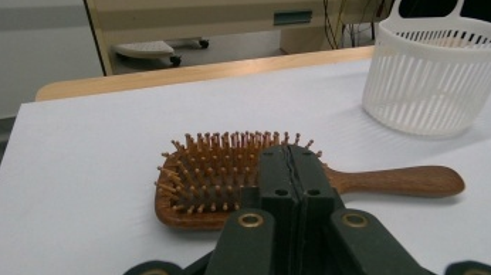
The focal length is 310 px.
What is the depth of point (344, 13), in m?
1.604
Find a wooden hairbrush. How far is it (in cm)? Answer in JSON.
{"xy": [209, 167], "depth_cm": 21.4}
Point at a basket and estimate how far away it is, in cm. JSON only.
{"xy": [442, 57], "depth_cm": 25.9}
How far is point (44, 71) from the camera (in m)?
1.219
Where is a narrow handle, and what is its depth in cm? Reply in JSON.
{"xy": [433, 182], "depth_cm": 24.4}
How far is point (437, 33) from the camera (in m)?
0.351
